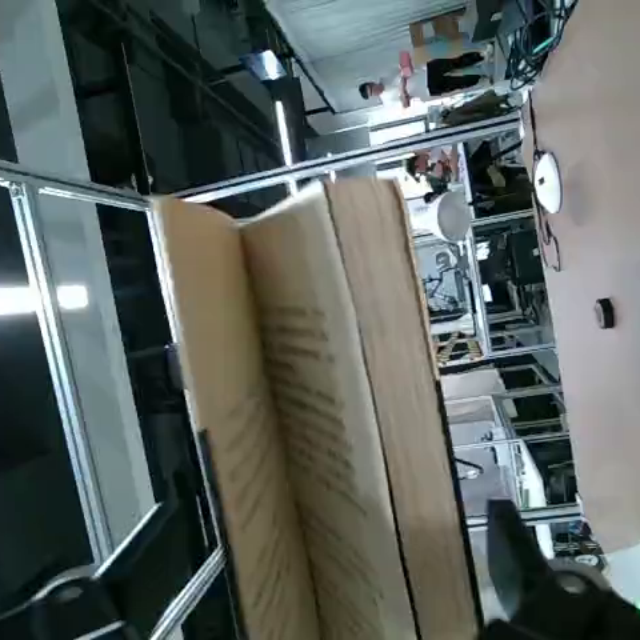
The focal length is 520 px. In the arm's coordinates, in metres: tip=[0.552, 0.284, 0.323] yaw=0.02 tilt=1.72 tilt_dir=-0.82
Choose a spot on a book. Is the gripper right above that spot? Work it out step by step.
Book: pixel (308, 370)
Spot straight below the gripper: (340, 503)
Gap right in the image ≈ -0.018 m
Gap up in the image ≈ -0.038 m, after correcting for the viewing angle (in raw pixels, the point is above the landing spot)
Image right, in the arm's axes = (cos(yaw), sin(yaw)) = (cos(0.02), sin(0.02)) = (1.000, 0.020)
Image up, in the arm's axes = (-sin(yaw), cos(yaw)) = (-0.020, 1.000)
Move = gap right × image right + gap up × image up = -0.018 × (1.000, 0.020) + (-0.038) × (-0.020, 1.000) = (-0.017, -0.038) m
Goal = tip + move = (0.552, 0.284) + (-0.017, -0.038) = (0.535, 0.246) m
Distance to move = √((-0.017)² + (-0.038)²) = 0.042 m
Lined up (within 0.02 m)? 0.042 ≥ 0.02, so no
